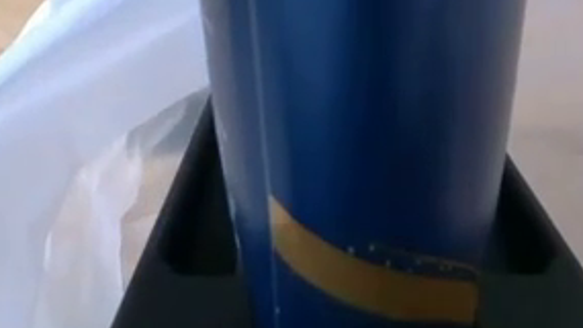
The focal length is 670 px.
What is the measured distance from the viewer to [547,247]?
0.276 feet

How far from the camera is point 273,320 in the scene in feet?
0.234

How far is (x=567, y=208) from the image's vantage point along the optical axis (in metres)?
0.195

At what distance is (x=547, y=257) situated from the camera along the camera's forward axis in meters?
0.083

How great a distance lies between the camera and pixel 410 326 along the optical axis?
2.77 inches

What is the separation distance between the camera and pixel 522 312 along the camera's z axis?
0.075 metres

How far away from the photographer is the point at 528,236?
88 millimetres
